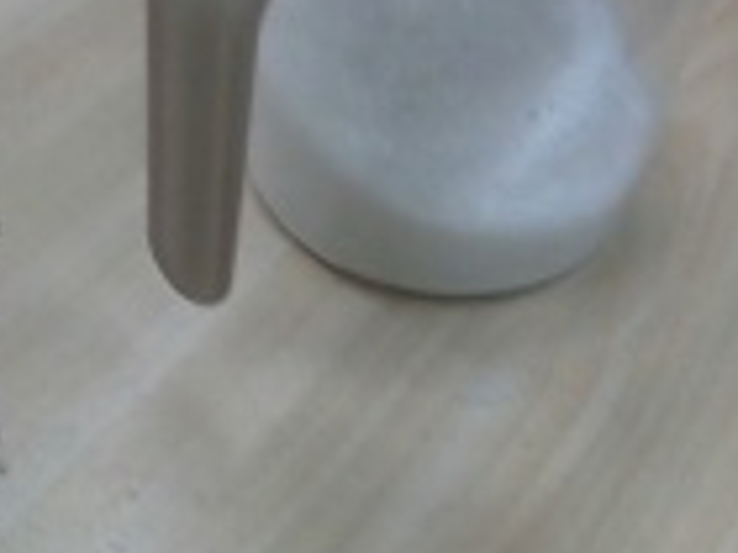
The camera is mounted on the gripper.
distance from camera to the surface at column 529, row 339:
21.4 centimeters
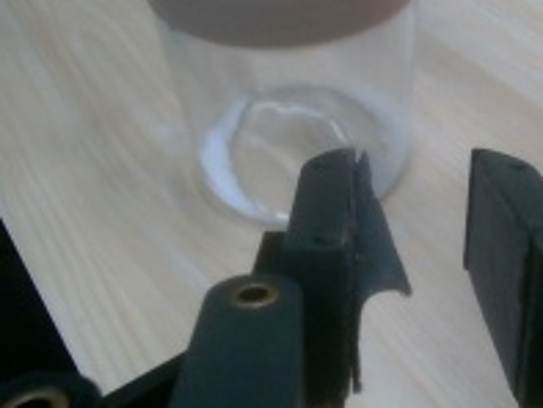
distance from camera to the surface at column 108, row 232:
22.1 centimeters
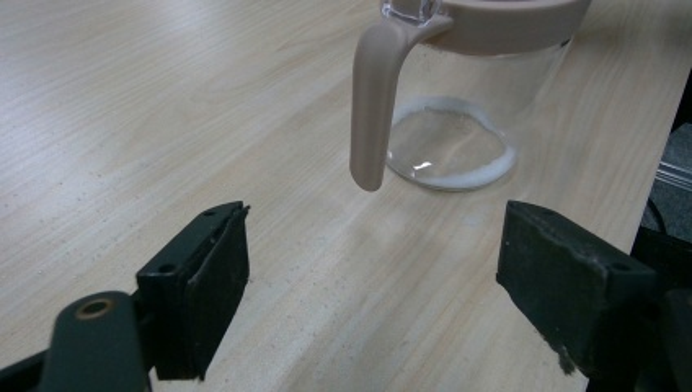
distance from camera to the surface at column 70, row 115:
23.5 centimeters
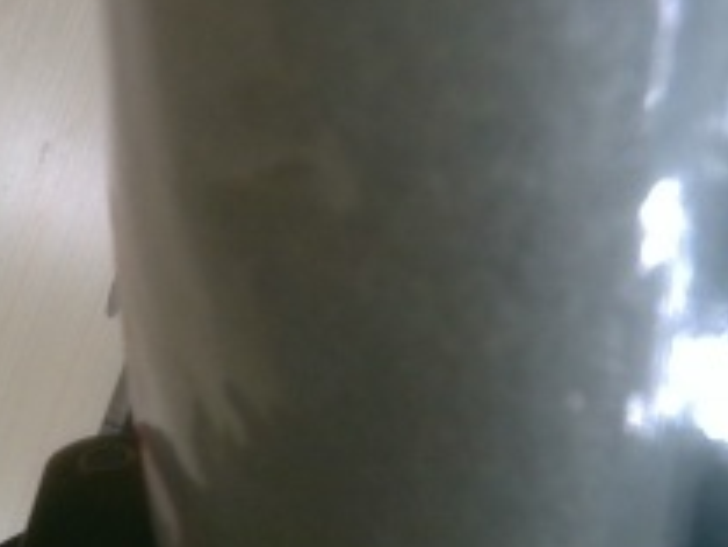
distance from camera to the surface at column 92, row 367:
57.4 centimeters
